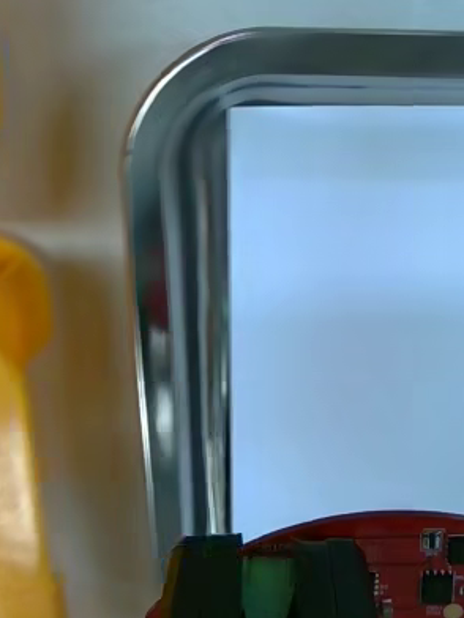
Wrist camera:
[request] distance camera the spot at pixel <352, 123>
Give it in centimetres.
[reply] 19.0
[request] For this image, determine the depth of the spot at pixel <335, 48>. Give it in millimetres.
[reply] 154
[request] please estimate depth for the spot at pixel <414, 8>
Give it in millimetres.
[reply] 177
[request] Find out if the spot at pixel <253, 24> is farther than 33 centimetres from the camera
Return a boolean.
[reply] false
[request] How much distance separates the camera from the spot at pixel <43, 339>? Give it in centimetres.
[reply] 21.4
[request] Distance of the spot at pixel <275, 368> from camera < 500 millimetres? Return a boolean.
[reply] true
